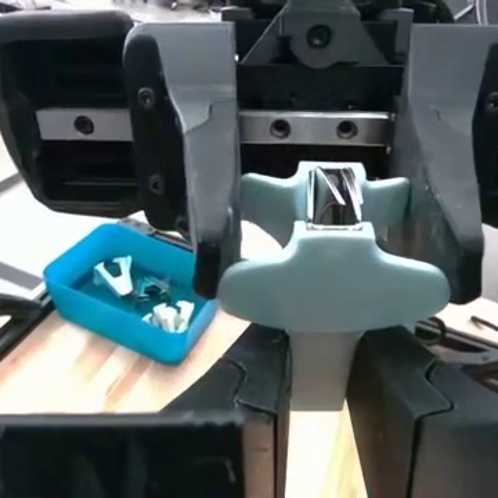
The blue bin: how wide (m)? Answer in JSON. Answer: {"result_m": 0.194}
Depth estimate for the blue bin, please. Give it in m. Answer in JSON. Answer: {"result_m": 0.492}
